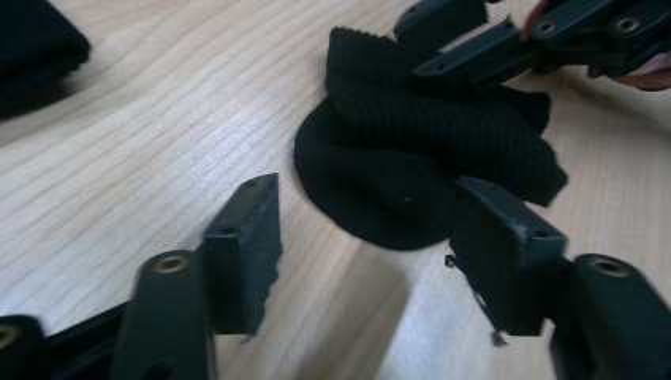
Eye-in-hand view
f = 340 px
| viewer distance to the spot at pixel (236,296) | 7 cm. |
| real distance the spot at pixel (282,255) to the spot at pixel (342,157) | 4 cm. |
| line length the spot at pixel (377,16) to the cloth at pixel (396,173) | 11 cm. |
